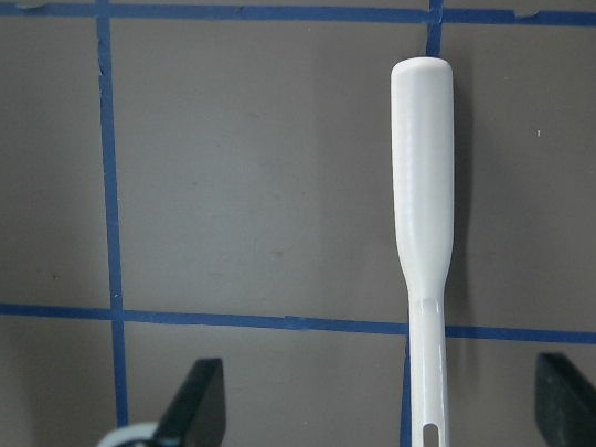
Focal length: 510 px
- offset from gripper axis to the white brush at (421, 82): 3.8 centimeters right and 10.5 centimeters up.
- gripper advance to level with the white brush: 16.4 centimeters.
